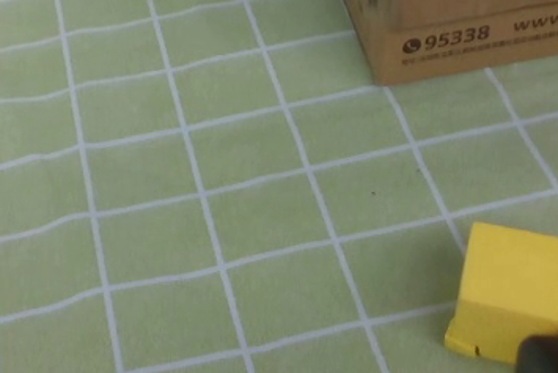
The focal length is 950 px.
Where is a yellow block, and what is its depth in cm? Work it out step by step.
Pixel: (516, 276)
Edge pixels: (498, 359), (524, 231)
Apparent size = sqrt((524 - 498)^2 + (359 - 231)^2) = 131 px
Physical size: about 5.0 cm
Distance = focal length * physical size / apparent size = 950 * 5.0 / 131 = 36.3 cm
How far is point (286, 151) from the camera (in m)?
0.448
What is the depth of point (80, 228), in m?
0.428
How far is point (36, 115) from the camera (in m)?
0.478
